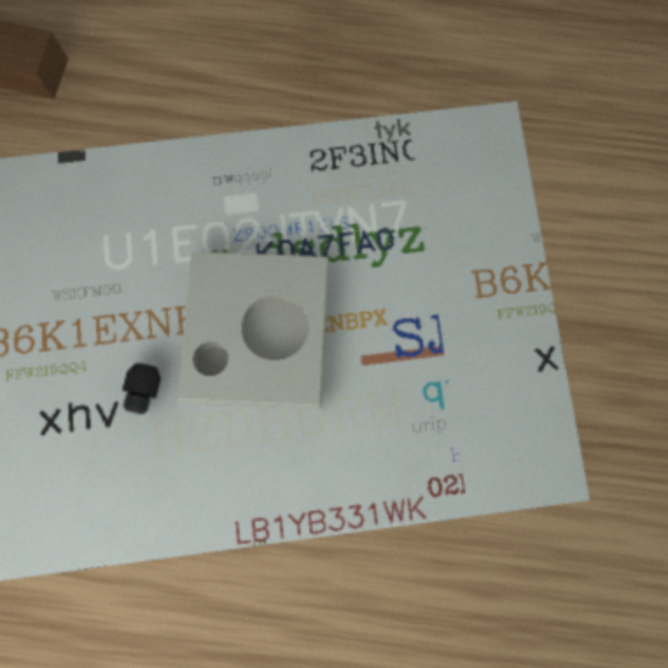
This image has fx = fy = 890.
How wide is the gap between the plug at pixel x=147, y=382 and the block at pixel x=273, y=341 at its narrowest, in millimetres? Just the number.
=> 15
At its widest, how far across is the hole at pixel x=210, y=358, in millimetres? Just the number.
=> 26
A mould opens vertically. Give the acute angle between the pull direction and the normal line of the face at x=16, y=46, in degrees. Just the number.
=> 0
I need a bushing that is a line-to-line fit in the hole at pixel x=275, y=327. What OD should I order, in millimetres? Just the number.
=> 50
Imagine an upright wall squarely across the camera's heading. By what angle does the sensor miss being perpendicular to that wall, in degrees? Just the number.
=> 14
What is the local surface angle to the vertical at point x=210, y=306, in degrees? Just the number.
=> 90
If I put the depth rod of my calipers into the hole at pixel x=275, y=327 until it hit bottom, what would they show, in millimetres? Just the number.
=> 14
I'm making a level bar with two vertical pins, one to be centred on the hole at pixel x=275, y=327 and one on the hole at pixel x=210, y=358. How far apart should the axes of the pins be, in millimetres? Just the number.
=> 53
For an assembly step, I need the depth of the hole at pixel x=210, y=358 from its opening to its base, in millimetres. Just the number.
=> 19
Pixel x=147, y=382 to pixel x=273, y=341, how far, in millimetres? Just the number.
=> 96
